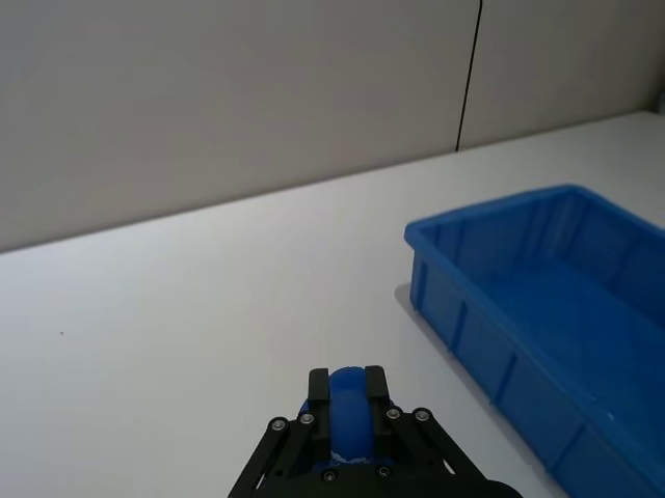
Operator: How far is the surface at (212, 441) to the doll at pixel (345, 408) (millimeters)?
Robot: Somewhere around 130 mm.
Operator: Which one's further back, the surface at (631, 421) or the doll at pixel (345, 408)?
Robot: The surface at (631, 421) is deeper.
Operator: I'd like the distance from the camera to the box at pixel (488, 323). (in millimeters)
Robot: I'd say 234 mm.
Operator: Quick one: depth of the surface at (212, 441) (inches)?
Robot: That's 9.6 in.
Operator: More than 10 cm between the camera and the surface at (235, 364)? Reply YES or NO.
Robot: YES
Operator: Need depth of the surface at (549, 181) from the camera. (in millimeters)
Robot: I'd estimate 517 mm.
